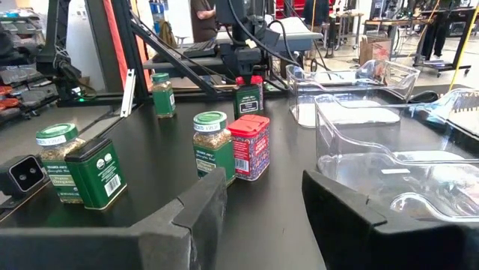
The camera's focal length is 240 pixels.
**State the distance between the gripper fingertips and the green lid at x=58, y=133. Report lengths in metres.**
Roughly 0.322 meters

**If I'm looking through this camera, how far away is the red-topped container at x=248, y=128 in metres?**
Roughly 0.353 meters

